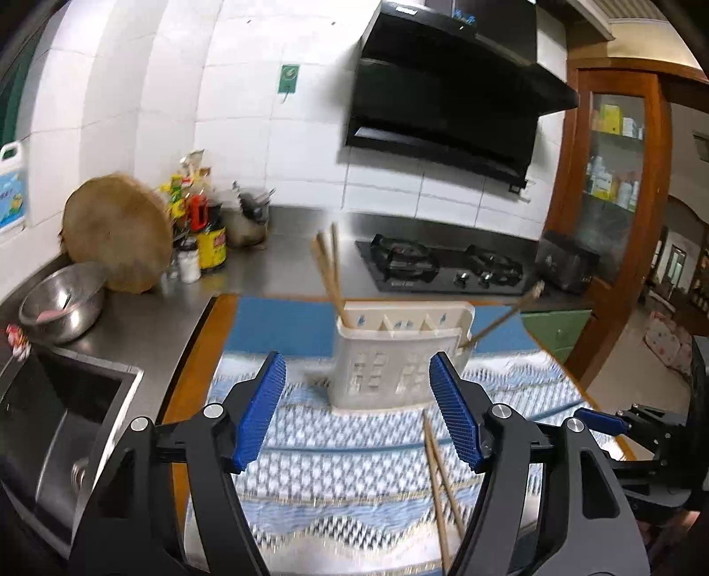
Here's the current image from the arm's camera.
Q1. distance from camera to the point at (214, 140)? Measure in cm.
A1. ~86.9 cm

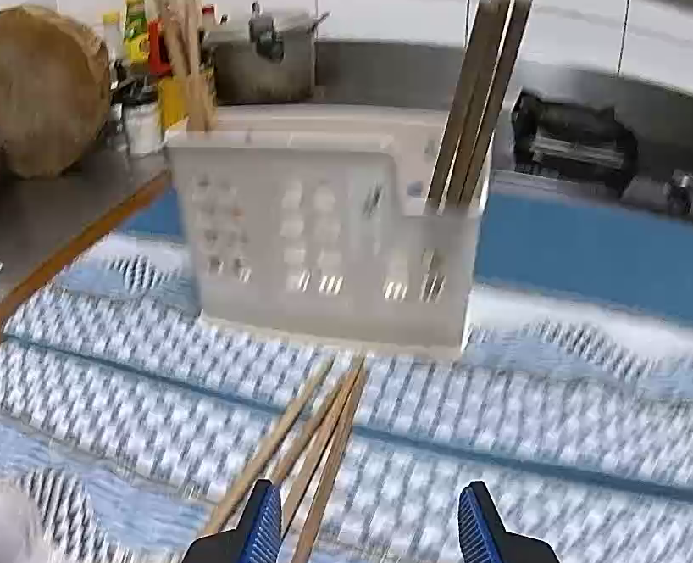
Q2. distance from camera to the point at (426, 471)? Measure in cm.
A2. ~26.4 cm

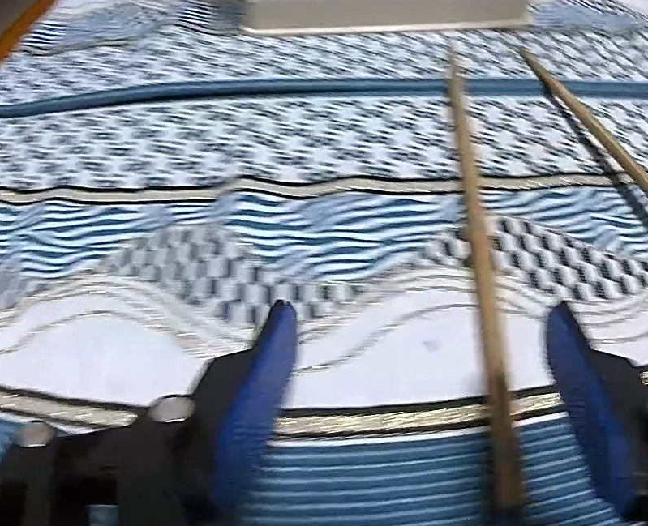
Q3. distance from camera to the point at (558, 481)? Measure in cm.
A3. ~12.9 cm

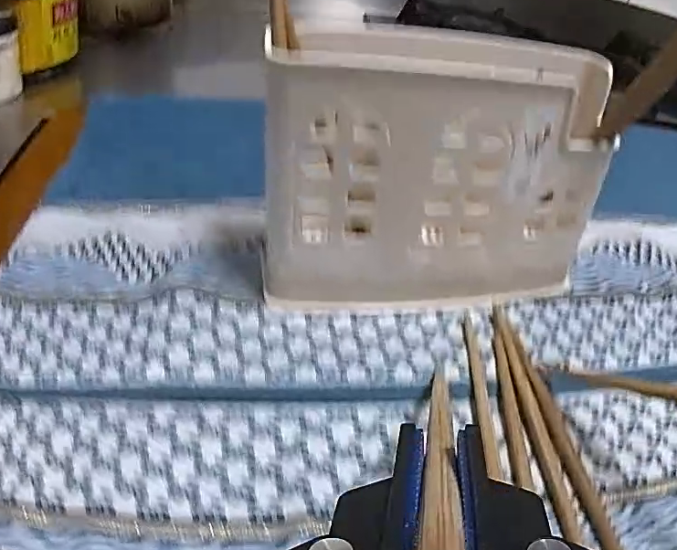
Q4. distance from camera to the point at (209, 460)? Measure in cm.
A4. ~23.8 cm

